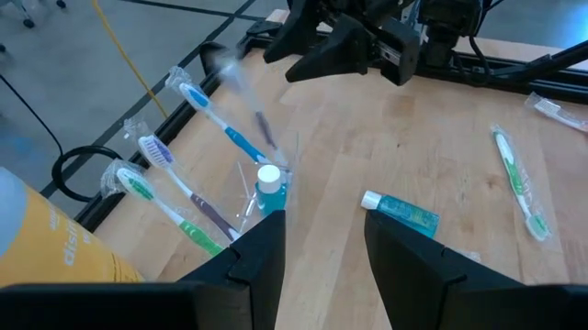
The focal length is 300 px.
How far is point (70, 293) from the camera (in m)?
0.036
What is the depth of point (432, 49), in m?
0.520
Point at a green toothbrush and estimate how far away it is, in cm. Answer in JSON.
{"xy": [536, 224], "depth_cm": 35.2}
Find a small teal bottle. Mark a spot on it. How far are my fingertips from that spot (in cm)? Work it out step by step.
Where the fingertips would meet: pixel (323, 220), depth ≈ 11.0 cm
Small teal bottle: pixel (272, 189), depth ≈ 29.7 cm
Forward = object depth − fingertip depth = 29.7 − 11.0 = 18.7 cm
Right of the fingertips ≈ -3.4 cm
Down from the fingertips ≈ 0.2 cm
Straight-line distance = √(forward² + right² + down²) = √(18.7² + (-3.4)² + 0.2²) = 19.0 cm
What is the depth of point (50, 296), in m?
0.036
